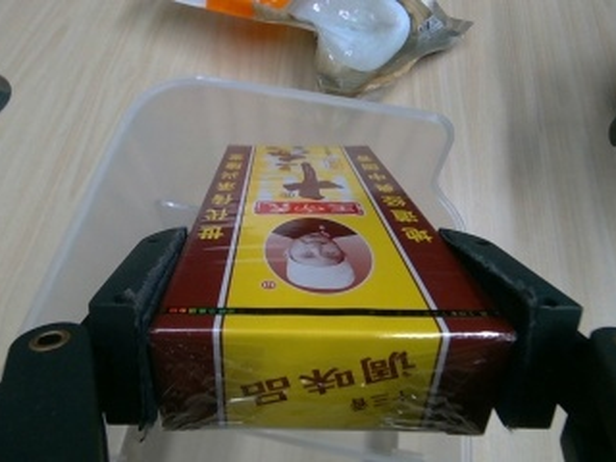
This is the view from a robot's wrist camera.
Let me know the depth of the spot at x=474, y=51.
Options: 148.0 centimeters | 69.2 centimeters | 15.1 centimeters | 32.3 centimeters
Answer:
32.3 centimeters
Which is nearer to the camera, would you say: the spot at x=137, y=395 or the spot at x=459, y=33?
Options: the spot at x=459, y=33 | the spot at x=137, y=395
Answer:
the spot at x=137, y=395
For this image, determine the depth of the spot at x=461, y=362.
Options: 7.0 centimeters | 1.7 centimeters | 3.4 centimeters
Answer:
7.0 centimeters
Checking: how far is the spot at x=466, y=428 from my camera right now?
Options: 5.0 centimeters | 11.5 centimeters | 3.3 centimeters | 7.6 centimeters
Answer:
7.6 centimeters
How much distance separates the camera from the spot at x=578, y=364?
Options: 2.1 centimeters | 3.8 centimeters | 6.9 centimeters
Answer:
6.9 centimeters
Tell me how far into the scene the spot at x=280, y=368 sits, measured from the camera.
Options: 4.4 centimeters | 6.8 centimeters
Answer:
6.8 centimeters
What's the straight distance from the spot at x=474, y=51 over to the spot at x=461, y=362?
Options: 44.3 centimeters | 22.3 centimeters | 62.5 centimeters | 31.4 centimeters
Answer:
31.4 centimeters
